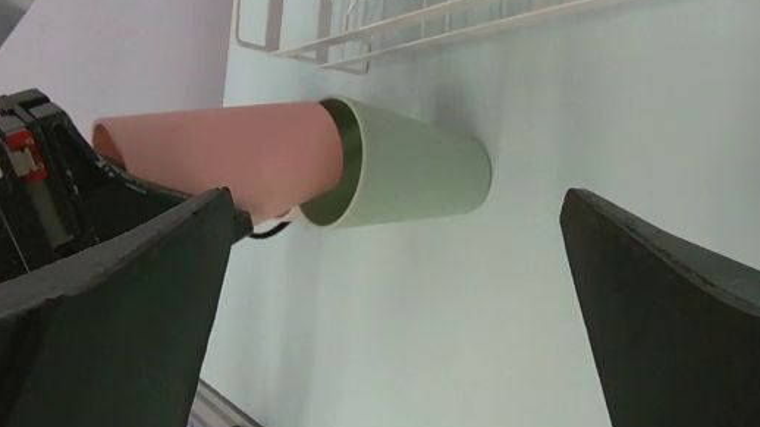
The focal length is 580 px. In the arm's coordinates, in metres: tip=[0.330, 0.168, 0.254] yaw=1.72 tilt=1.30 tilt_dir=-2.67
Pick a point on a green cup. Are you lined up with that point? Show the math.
Green cup: pixel (410, 169)
Where the gripper would land if lowered vertically: (743, 240)
Offset right in the picture ≈ -0.159 m
Offset up in the picture ≈ 0.052 m
Picture right, in the arm's axes = (cos(yaw), sin(yaw)) = (cos(1.72), sin(1.72)) = (-0.149, 0.989)
Picture up, in the arm's axes = (-sin(yaw), cos(yaw)) = (-0.989, -0.149)
Move = offset right × picture right + offset up × picture up = -0.159 × (-0.149, 0.989) + 0.052 × (-0.989, -0.149) = (-0.028, -0.165) m
Target = tip + move = (0.330, 0.168) + (-0.028, -0.165) = (0.302, 0.003) m
Distance to move = √((-0.028)² + (-0.165)²) = 0.167 m
Lined up (within 0.02 m)? 0.167 ≥ 0.02, so no
